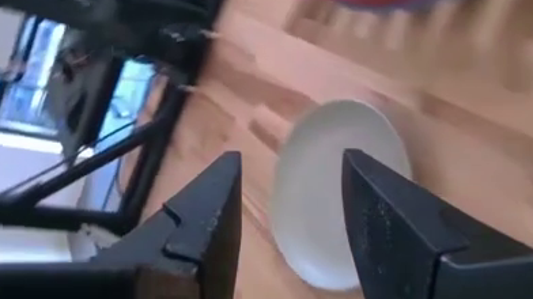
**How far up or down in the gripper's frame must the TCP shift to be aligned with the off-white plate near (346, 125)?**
Move 14.9 cm down.

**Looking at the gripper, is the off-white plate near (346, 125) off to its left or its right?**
I'd say right.

